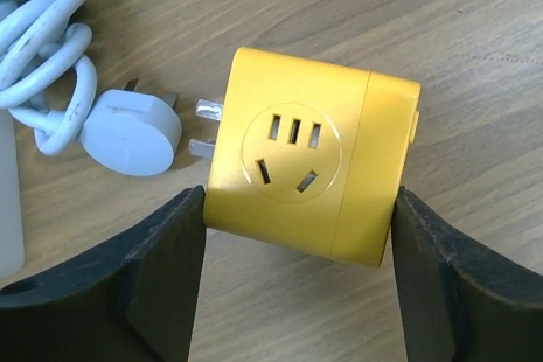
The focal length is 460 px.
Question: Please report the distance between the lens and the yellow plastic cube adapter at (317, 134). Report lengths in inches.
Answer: 5.4 in

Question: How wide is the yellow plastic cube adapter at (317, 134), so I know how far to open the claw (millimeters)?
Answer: 56 mm

